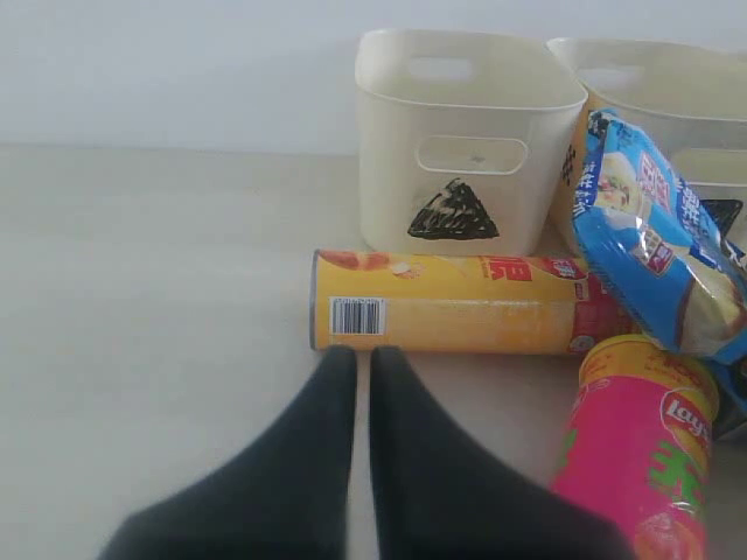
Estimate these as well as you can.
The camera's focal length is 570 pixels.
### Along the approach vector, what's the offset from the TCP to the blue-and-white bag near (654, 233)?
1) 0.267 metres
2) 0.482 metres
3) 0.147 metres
3

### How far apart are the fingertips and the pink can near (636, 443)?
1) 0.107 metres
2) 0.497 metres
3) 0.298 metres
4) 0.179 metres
4

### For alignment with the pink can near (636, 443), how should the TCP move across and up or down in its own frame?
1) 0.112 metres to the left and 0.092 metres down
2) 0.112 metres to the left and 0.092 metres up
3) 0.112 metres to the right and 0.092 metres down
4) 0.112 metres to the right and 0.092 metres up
3

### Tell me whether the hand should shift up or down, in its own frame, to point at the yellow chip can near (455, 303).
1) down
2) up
1

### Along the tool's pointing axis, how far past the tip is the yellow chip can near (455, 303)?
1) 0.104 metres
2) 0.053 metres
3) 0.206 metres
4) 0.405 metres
3

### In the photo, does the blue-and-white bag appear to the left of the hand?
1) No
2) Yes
1

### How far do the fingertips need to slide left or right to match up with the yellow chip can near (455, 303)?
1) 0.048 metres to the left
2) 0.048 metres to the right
2

